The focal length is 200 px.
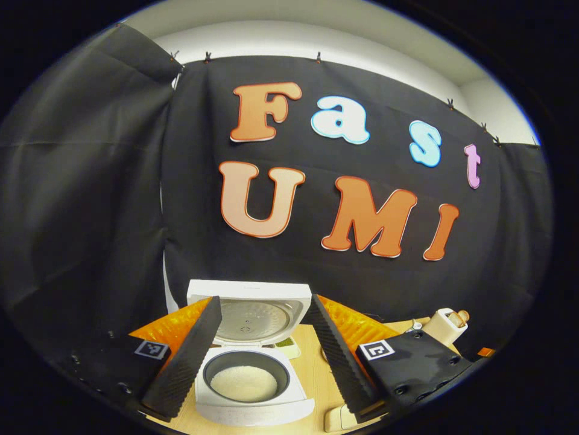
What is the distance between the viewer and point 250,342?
1.290 ft

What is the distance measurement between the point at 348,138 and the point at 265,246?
1.903 ft

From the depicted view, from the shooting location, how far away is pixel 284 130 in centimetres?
66.1

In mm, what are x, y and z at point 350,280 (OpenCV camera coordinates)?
(265, 295, 747)

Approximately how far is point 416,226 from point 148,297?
1.231 meters

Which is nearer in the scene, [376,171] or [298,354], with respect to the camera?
[298,354]

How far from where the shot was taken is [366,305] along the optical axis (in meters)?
0.764

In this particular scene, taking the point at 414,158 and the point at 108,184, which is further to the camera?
the point at 414,158

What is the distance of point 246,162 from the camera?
0.690m

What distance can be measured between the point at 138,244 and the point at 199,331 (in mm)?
728

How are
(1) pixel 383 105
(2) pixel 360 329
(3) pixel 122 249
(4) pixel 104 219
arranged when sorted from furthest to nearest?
(1) pixel 383 105 > (3) pixel 122 249 > (4) pixel 104 219 > (2) pixel 360 329

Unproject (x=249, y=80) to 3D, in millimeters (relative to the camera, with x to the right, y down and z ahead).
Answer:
(-145, -677, 619)

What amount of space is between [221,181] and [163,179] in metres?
0.272

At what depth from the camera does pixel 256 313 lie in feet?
1.112

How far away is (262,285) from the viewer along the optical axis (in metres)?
0.323

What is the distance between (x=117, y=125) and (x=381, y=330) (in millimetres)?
797

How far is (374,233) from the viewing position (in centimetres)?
70.6

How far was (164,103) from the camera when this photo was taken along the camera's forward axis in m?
0.572

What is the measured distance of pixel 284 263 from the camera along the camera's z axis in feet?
2.478

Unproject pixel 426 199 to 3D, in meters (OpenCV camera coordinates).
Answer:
(0.590, -0.087, 0.669)

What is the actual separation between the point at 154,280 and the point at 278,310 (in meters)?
0.697

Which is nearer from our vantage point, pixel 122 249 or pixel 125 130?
pixel 125 130

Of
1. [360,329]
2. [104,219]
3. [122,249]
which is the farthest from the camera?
[122,249]
